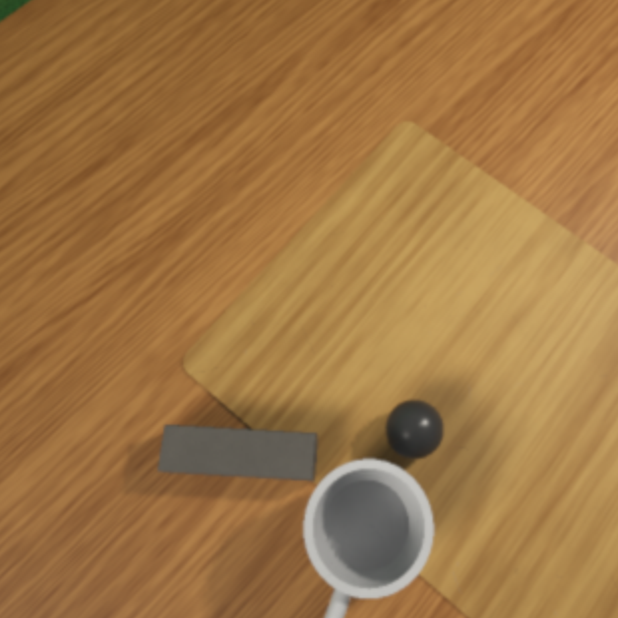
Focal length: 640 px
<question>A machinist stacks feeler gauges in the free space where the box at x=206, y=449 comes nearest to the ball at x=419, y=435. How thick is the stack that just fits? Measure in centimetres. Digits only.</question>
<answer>4.6</answer>
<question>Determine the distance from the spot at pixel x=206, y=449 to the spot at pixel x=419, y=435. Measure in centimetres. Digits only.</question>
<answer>14.1</answer>
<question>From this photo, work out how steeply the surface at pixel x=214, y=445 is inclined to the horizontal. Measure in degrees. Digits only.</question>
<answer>0</answer>
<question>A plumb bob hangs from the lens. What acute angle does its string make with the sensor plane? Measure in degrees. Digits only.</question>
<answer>73</answer>
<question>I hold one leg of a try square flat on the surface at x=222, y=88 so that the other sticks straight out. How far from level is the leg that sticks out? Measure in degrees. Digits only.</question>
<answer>90</answer>
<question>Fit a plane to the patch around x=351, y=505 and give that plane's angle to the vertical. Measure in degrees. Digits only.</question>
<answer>90</answer>
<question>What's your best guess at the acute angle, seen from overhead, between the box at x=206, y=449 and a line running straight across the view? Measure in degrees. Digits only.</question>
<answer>5</answer>
